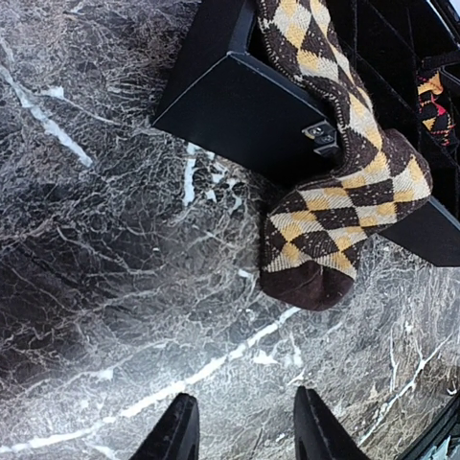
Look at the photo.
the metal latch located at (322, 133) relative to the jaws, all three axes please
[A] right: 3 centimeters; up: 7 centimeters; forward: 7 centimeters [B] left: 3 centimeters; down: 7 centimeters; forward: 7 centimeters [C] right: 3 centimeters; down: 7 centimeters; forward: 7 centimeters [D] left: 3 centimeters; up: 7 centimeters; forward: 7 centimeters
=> A
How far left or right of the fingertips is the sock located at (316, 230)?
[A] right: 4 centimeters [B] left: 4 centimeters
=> A
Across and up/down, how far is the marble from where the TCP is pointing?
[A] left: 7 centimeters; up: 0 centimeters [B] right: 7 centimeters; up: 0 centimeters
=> A
